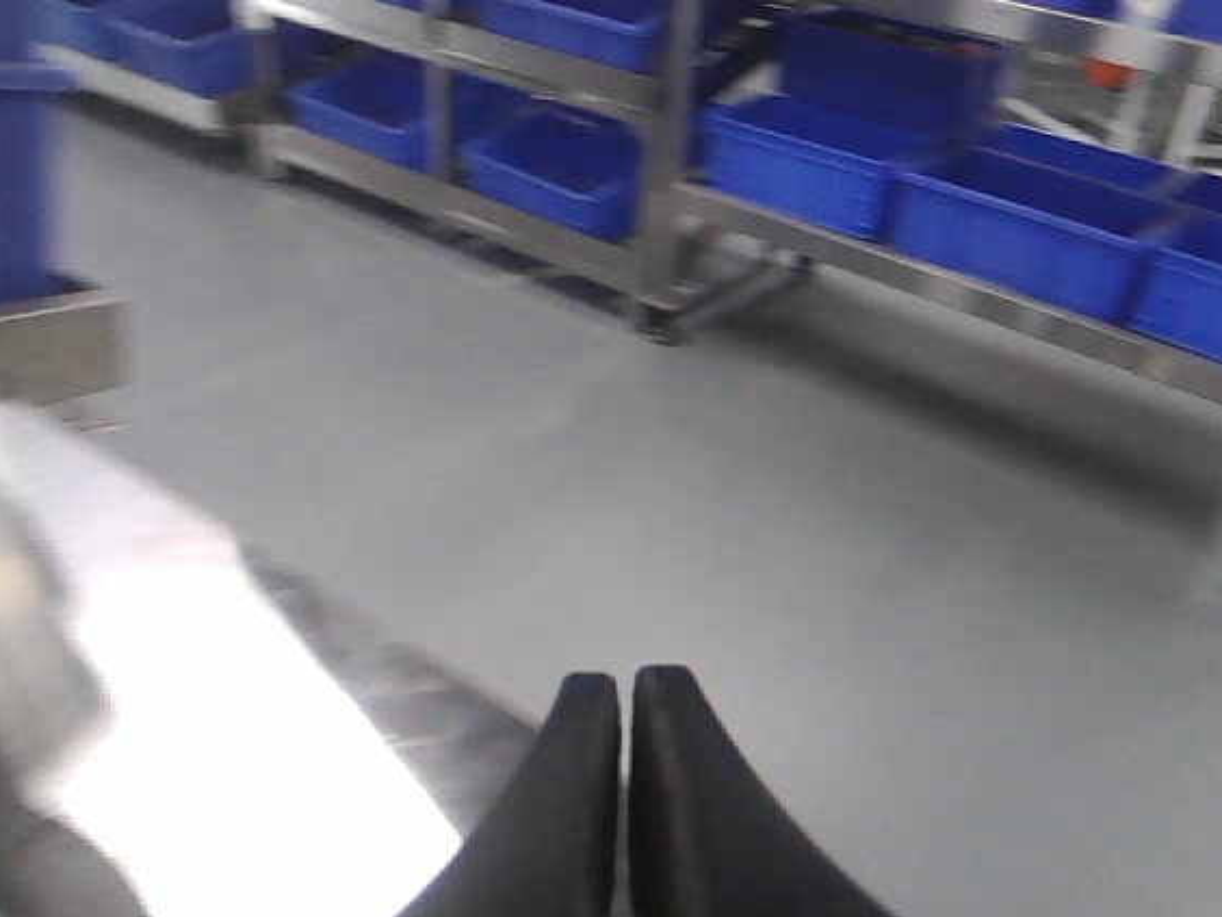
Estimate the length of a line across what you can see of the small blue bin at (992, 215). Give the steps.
True size ≈ 48.9 cm
Edges: (897, 183), (1144, 266)
Size in the image = √((1144 − 897)² + (266 − 183)²) = 261 px
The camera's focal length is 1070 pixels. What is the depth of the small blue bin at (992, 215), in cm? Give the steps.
Depth = focal length × true size ÷ size in the image = 1070 × 48.9 ÷ 261 = 200.5 cm
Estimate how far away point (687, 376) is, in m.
2.48
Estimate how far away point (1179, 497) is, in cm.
228.3
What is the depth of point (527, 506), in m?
1.97
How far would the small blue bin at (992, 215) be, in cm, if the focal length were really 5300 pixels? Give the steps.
Depth = focal length × true size ÷ size in the image = 5300 × 48.9 ÷ 261 = 993.0 cm
